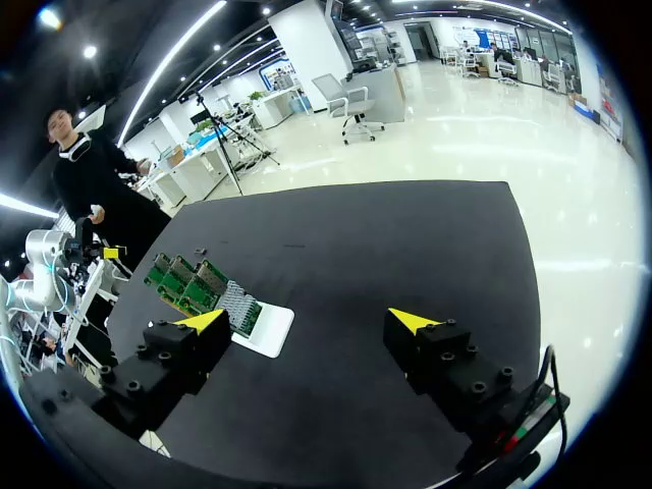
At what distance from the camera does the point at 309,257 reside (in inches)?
14.63

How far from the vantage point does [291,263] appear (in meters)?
0.378

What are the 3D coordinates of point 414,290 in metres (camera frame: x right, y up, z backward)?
(0.131, -0.070, -0.257)

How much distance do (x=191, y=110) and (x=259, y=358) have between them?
21.160 feet

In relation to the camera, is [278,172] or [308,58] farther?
[308,58]

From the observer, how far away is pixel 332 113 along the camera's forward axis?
2237 mm

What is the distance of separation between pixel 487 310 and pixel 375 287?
0.161 meters

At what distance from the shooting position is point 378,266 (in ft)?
1.000

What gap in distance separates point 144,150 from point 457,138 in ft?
20.911

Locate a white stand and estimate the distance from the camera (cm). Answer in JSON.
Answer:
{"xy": [268, 329], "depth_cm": 30.4}

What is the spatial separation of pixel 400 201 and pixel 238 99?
6.691 meters

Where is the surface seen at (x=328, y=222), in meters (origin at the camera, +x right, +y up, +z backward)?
(0.027, 0.029, -0.411)

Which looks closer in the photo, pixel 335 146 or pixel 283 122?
pixel 335 146

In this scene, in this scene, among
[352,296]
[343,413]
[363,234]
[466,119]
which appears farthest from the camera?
[466,119]

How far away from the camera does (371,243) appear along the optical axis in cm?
33.7

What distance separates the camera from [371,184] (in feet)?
1.425

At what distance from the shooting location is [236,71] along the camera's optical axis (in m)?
4.533

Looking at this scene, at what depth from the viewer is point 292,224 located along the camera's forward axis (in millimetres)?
451
